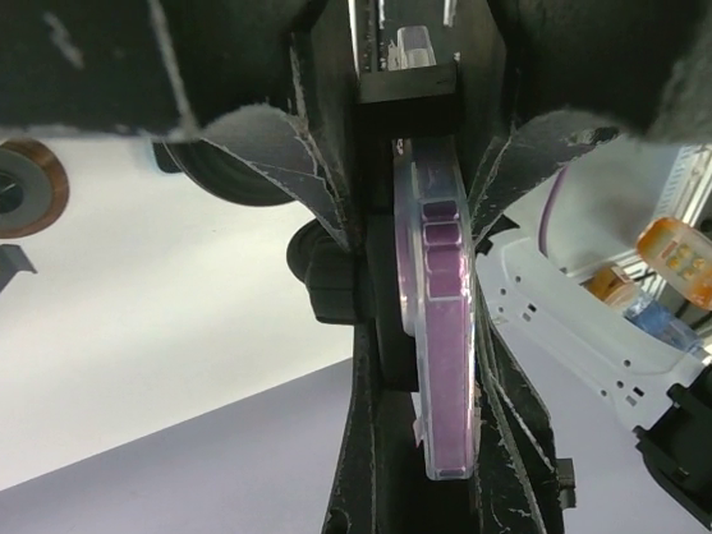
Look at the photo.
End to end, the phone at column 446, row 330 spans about eight centimetres.
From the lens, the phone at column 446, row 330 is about ten centimetres away.
